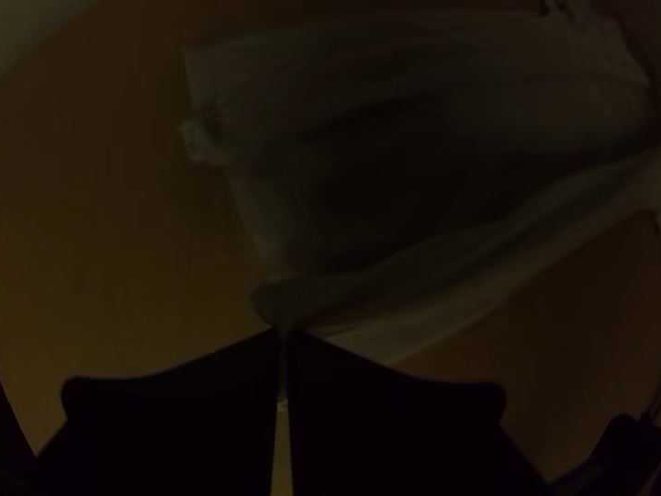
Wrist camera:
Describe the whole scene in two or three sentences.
In a very dimly lit view, two dark gripper jaws come in from the bottom and meet at the edge of a pale, wrinkled piece of cloth. The cloth has a darker area in its middle and lies over a brownish-orange surface.
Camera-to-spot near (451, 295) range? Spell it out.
seven inches
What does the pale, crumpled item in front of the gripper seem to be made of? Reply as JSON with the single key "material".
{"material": "fabric"}
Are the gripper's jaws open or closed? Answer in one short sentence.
The jaws are closed or very nearly closed.
